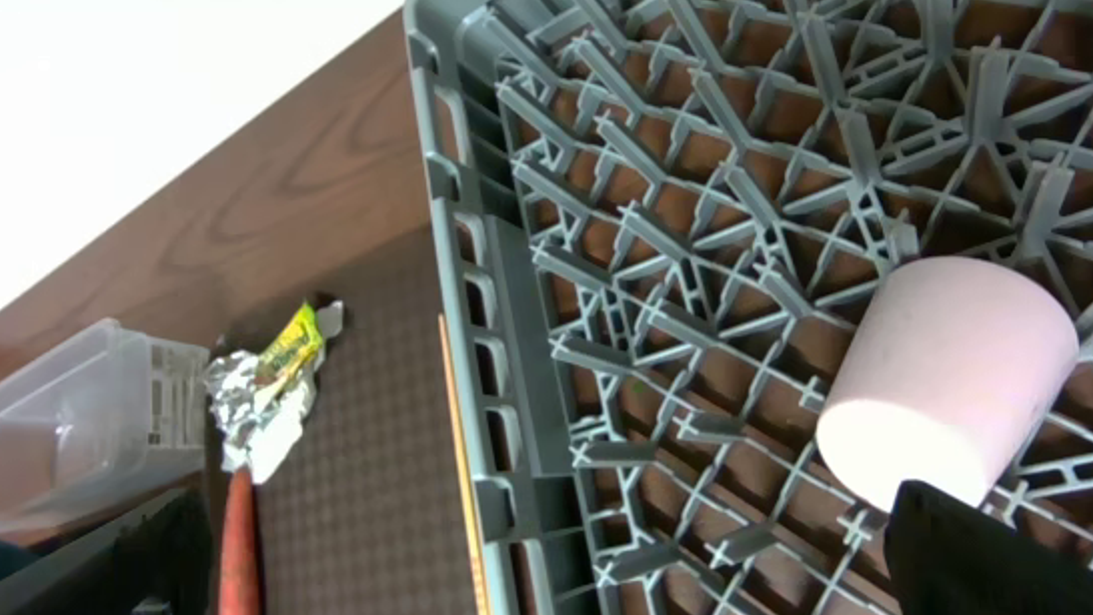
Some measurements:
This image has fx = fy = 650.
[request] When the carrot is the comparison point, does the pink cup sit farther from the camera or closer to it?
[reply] Closer
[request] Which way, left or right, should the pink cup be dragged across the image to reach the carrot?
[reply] Left
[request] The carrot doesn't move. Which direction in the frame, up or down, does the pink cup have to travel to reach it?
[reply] Down
